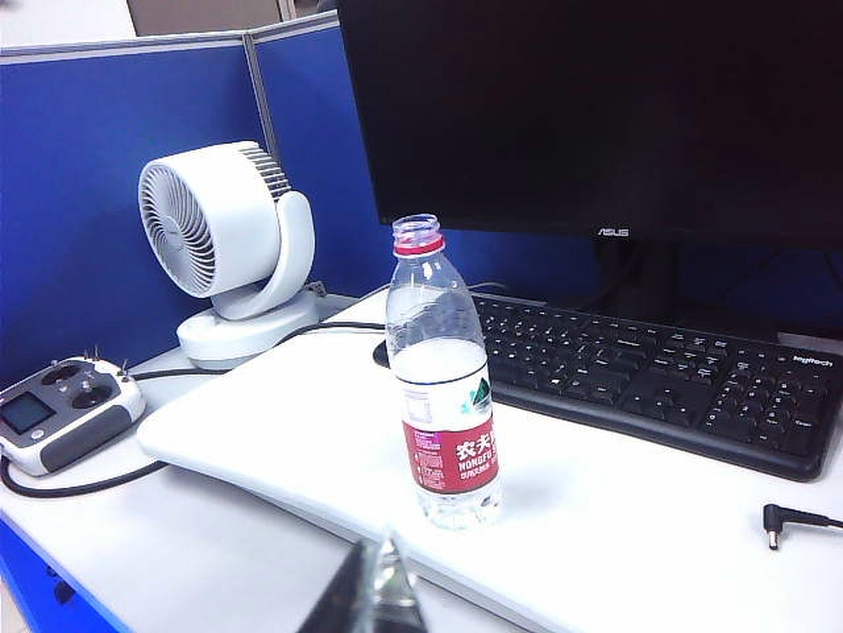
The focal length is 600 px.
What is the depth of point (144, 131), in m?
0.880
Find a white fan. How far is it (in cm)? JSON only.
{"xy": [227, 223], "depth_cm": 77.4}
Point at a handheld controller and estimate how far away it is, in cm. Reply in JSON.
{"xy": [62, 412], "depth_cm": 69.9}
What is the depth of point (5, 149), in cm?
74.6
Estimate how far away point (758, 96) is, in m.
0.456
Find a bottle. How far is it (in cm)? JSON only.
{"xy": [435, 335], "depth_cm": 36.0}
